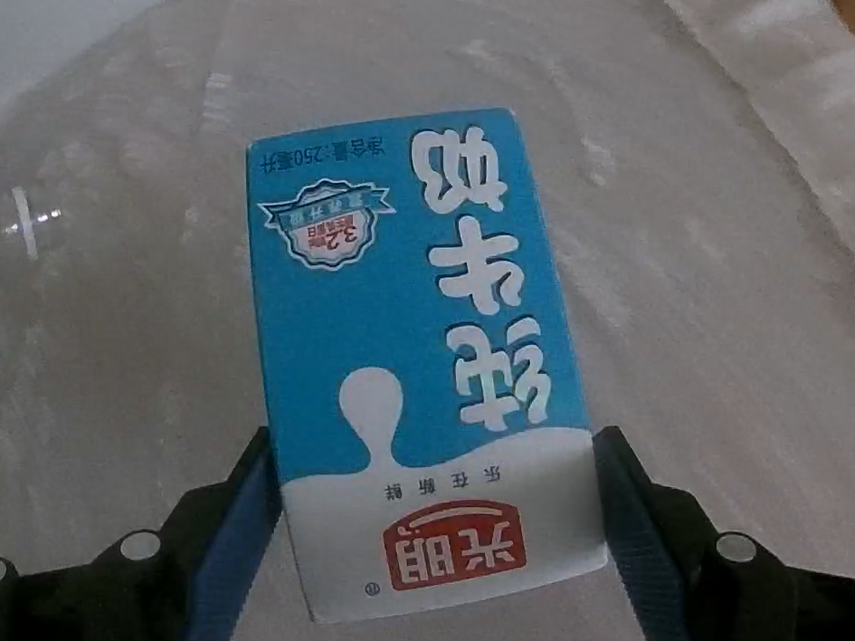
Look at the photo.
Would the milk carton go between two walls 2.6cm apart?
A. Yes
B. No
B. No

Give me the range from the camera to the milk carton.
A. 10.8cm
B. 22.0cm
A. 10.8cm

